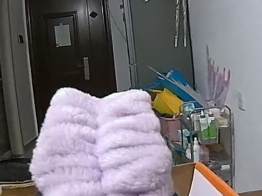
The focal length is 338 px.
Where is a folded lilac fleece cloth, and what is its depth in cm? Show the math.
Position in the image: (103, 184)
Edges: (36, 187), (172, 180)
Apparent size = sqrt((172 - 36)^2 + (187 - 180)^2) = 136 px
Physical size ≈ 5.0 cm
Distance = focal length * physical size / apparent size = 338 * 5.0 / 136 = 12.4 cm
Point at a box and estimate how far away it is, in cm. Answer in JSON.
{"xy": [216, 188], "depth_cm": 33.0}
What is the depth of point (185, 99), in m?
2.37
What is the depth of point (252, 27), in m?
1.39
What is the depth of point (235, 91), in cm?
175.5
